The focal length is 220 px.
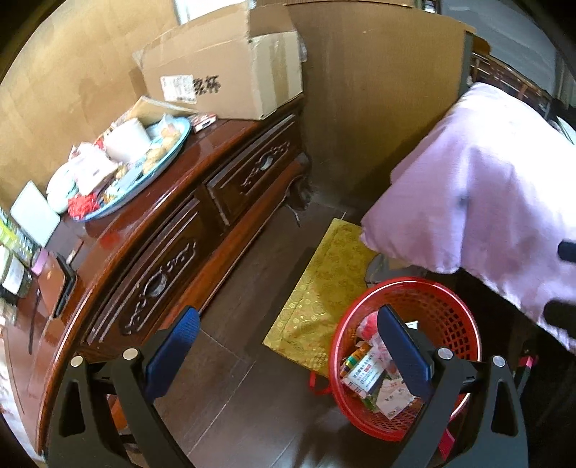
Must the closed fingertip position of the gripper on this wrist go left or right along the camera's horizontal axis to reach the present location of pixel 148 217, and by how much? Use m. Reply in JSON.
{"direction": "left", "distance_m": 0.208}

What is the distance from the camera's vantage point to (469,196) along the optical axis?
0.190 metres

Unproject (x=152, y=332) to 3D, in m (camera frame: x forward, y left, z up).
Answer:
(0.353, 0.270, -0.173)

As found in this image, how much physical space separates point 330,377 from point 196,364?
0.494 m

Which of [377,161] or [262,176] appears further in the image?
[377,161]

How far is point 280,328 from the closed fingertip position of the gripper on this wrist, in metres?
0.324

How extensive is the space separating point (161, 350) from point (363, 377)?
0.280 meters

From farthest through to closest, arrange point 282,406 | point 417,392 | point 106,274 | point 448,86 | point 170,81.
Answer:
point 282,406 → point 170,81 → point 448,86 → point 106,274 → point 417,392

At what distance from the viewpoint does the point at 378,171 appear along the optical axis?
0.606 m

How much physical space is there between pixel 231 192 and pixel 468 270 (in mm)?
431

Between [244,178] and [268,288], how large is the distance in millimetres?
341

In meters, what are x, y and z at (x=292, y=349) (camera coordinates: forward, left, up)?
(0.399, -0.006, -0.203)

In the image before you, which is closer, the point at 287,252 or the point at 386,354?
the point at 386,354

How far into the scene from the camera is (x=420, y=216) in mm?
239

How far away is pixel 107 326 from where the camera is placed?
246 millimetres

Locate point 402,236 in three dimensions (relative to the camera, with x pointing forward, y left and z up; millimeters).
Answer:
(270, -152, 11)

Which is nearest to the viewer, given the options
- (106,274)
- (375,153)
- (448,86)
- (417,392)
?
(417,392)

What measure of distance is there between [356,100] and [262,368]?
0.750m

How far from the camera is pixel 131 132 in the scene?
13.26 inches

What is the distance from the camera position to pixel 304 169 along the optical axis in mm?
666

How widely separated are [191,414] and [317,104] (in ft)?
3.137

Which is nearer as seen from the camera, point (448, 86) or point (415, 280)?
point (415, 280)

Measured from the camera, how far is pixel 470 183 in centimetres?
18.3

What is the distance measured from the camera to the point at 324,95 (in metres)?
0.502

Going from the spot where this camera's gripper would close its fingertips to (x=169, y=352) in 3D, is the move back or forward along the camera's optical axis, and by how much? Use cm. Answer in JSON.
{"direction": "back", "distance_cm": 5.8}

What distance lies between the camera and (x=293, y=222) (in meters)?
0.781

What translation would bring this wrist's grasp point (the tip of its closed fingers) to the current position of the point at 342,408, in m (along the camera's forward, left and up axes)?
(0.054, -0.057, -0.140)
